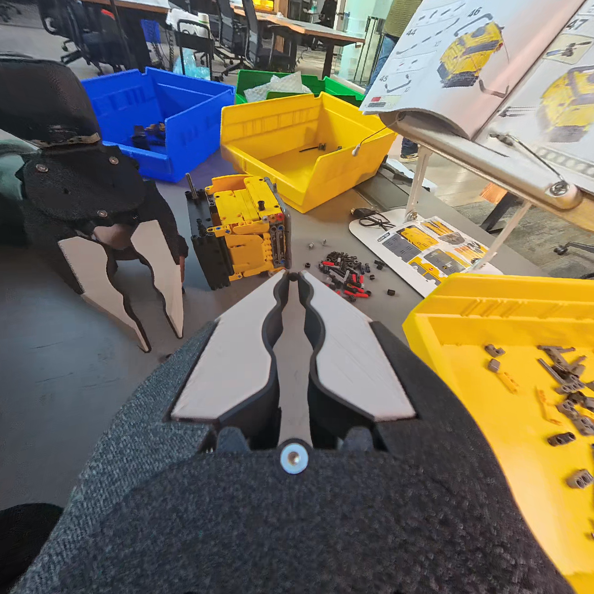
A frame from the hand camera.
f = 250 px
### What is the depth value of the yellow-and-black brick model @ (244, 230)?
The yellow-and-black brick model @ (244, 230) is at a depth of 260 mm.

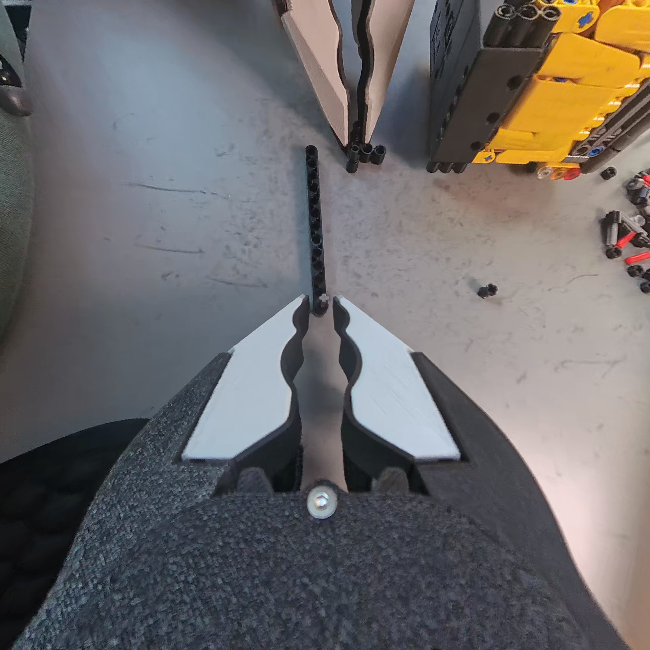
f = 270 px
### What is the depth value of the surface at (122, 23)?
The surface at (122, 23) is at a depth of 173 mm.

